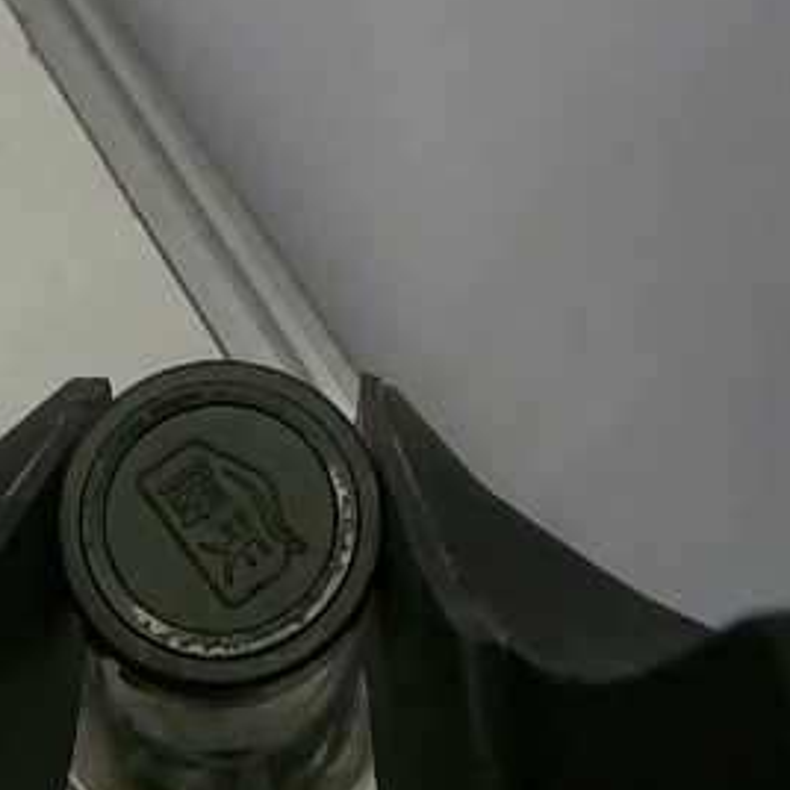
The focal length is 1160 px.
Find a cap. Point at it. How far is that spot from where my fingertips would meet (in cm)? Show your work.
Where the fingertips would meet: pixel (231, 405), depth ≈ 14.9 cm
Cap: pixel (225, 487), depth ≈ 11.8 cm
Forward = object depth - fingertip depth = 11.8 - 14.9 = -3.1 cm
Right of the fingertips ≈ 0.1 cm
Down from the fingertips ≈ 0.5 cm
Straight-line distance = sqrt(forward^2 + right^2 + down^2) = sqrt((-3.1)^2 + 0.1^2 + 0.5^2) = 3.1 cm
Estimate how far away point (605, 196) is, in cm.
37.1
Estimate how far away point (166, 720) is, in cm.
12.0
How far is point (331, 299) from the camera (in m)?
0.582
